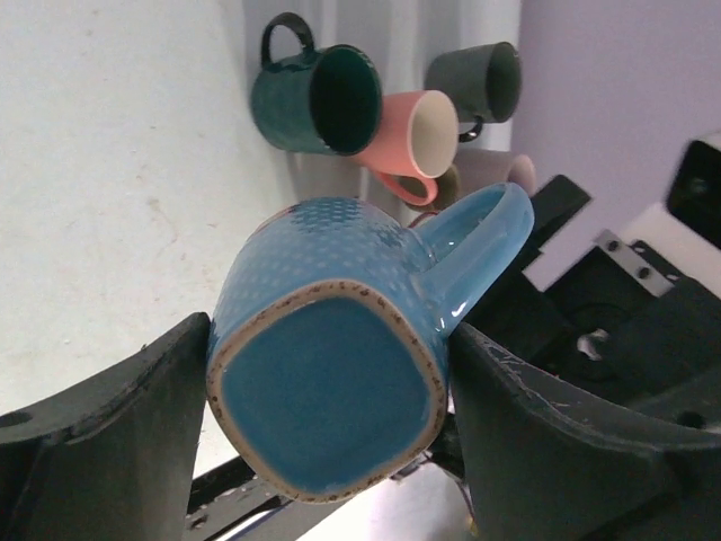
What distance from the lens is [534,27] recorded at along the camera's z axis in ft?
2.575

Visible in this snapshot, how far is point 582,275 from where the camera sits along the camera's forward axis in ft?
0.820

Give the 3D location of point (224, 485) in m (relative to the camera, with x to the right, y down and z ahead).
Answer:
(-0.141, 0.222, 0.492)

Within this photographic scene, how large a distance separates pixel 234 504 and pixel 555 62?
77.3 cm

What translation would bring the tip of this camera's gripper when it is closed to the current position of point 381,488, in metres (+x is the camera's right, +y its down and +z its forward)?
(0.037, 0.302, 0.561)

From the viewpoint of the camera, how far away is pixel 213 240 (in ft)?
1.402

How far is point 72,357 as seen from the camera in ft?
1.170

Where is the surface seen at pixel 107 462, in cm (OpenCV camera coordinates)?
(-4.0, 3.0, 7.4)

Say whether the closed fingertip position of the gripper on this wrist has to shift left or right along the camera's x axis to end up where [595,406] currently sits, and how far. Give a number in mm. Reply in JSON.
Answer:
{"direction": "right", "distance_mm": 47}

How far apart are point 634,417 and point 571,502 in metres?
0.017

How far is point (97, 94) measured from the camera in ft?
1.102

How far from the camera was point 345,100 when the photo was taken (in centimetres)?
43.9

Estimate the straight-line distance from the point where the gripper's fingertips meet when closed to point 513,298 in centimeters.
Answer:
13.8

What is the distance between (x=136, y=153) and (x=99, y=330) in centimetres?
14.0

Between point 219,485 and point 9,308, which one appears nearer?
point 9,308

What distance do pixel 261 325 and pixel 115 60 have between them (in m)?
0.329

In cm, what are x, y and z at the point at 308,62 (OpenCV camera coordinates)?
(-4.2, -16.3, 37.8)

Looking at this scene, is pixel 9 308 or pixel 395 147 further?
pixel 395 147

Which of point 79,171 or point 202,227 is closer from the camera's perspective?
point 79,171

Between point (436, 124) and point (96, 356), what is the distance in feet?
1.219

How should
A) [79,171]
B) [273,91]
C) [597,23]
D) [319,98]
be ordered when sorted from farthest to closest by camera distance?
[597,23] > [319,98] > [273,91] > [79,171]

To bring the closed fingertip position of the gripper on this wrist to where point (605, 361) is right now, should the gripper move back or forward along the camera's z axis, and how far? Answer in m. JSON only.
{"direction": "forward", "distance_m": 0.070}

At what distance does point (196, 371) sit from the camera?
118 mm

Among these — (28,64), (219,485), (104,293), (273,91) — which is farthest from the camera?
(219,485)

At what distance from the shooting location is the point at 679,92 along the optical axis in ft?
2.215

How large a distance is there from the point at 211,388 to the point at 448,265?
67 mm

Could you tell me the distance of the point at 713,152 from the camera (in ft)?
0.683
